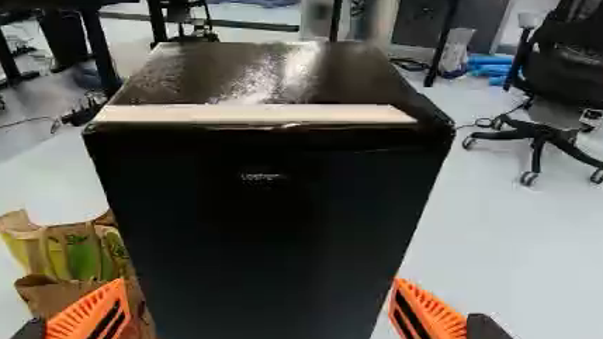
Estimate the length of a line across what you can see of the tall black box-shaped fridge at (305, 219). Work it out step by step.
Physical span ≈ 43.4 cm
Endpoints: (117, 219), (418, 219)
Apparent span = 418 − 117 = 301 px
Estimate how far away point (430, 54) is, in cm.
284.0
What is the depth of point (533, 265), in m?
1.231
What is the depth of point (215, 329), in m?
0.682
